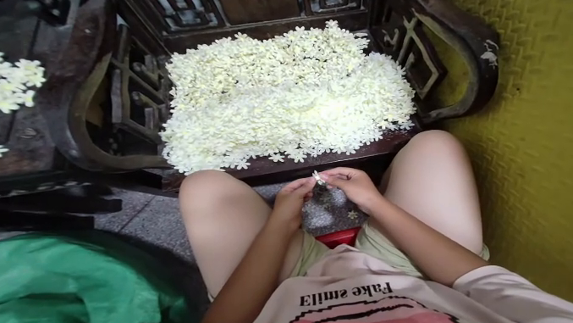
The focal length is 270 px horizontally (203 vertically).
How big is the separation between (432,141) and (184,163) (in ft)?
1.604

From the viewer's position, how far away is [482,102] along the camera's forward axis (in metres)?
0.359

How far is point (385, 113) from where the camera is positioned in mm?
574

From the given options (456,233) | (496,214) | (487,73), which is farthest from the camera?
(496,214)

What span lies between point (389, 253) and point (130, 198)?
906 millimetres

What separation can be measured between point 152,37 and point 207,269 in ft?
2.232

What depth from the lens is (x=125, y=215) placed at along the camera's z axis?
985mm

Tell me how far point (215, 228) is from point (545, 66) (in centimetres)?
51.2

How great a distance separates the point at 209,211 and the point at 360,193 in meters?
0.230

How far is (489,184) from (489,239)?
0.483 ft

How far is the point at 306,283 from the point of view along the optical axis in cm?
35.4

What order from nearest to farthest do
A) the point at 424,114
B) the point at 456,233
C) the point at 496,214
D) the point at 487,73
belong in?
the point at 487,73
the point at 456,233
the point at 496,214
the point at 424,114

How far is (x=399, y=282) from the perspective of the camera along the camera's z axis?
0.322m

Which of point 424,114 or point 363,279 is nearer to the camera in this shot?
point 363,279

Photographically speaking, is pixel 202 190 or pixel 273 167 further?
pixel 273 167

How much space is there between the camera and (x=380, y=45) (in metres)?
0.653

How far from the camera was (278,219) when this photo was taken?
406mm

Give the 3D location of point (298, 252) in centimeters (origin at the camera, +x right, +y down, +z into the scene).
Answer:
(2.2, 18.9, 42.2)

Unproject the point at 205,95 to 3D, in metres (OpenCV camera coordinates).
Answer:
(-0.184, -0.204, 0.664)

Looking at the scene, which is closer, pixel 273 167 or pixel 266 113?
pixel 266 113

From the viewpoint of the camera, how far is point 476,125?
0.435 metres

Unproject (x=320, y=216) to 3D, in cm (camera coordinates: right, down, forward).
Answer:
(11.3, 23.6, 85.5)

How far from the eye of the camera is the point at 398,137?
1.886 feet
